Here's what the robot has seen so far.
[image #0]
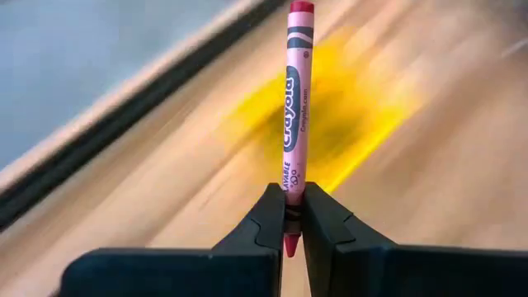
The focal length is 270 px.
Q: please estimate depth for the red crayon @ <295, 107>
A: 9.2cm
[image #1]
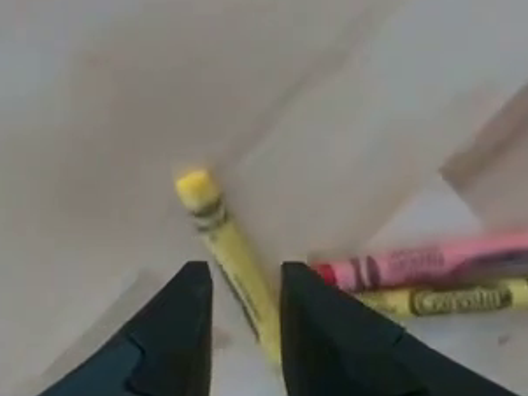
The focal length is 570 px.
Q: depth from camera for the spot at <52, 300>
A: 14.1cm
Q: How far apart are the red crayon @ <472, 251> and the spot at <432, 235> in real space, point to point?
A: 1.1cm
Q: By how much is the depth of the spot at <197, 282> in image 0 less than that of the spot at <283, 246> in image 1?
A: 11.6cm
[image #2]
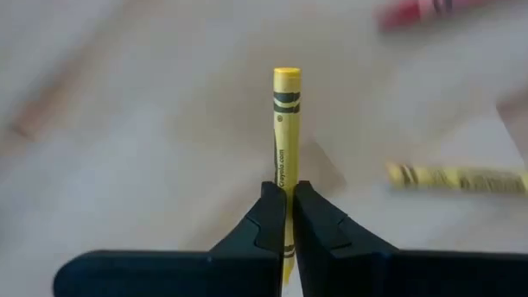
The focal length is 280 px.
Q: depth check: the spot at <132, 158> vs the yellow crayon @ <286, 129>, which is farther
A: The spot at <132, 158>
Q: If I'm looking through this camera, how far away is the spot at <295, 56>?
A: 11.4cm
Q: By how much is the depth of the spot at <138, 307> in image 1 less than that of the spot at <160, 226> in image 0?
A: 10.2cm
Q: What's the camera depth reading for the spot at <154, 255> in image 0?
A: 3.5cm
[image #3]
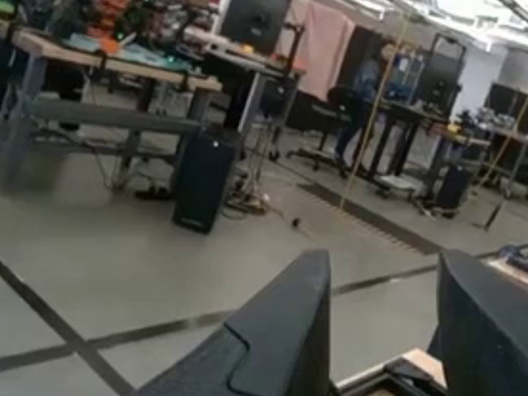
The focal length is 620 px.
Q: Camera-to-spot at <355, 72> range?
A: 575.8cm
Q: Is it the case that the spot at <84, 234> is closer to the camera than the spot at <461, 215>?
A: Yep
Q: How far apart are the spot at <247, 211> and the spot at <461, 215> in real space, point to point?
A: 257.0cm
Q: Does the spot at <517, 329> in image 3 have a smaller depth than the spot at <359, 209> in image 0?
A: Yep
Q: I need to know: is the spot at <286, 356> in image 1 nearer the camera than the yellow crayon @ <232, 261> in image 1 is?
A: Yep
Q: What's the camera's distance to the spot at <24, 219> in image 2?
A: 14.5cm
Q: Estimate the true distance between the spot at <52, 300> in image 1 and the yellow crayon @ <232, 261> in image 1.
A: 4.7cm
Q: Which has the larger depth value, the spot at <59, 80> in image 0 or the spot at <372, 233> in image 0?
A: The spot at <59, 80> in image 0
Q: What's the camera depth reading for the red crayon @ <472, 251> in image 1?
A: 15.9cm
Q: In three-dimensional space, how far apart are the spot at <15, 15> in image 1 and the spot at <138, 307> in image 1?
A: 7.8cm
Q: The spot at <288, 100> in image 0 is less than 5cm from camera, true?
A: Nope
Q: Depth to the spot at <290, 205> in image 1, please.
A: 14.9cm
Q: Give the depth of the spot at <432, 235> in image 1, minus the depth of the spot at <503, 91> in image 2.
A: 4.3cm
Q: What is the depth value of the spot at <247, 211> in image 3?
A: 463.6cm
